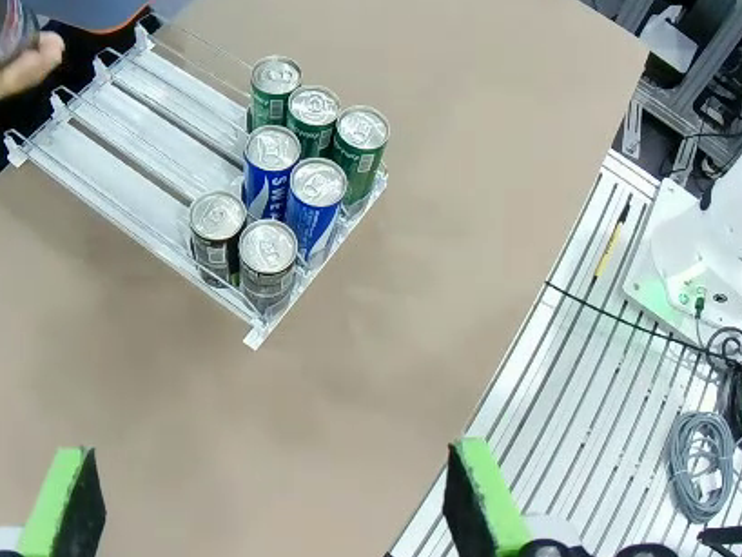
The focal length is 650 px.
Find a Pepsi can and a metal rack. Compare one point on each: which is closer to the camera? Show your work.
Pepsi can: pixel (318, 184), depth ≈ 58.4 cm
Metal rack: pixel (153, 136), depth ≈ 76.0 cm
Comparison: 58.4 < 76.0
Closer to the camera: Pepsi can
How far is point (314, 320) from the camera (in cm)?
67.9
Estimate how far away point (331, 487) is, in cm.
60.5
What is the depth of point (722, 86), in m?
1.776
